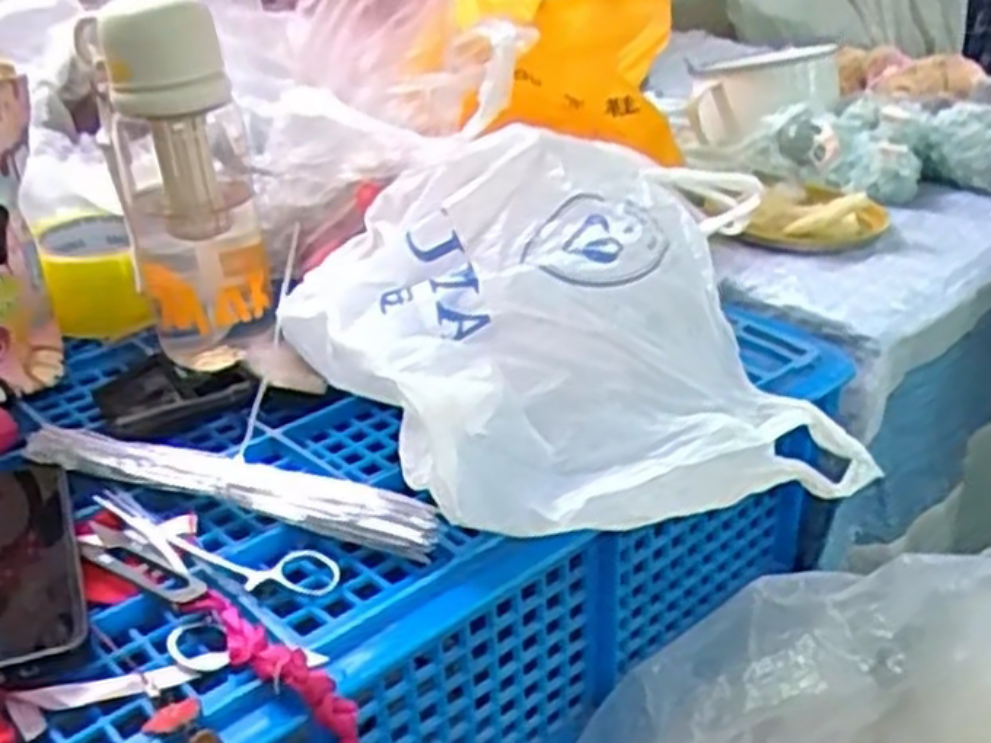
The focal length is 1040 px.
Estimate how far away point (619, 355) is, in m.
0.504
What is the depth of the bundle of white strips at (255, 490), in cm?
54.3
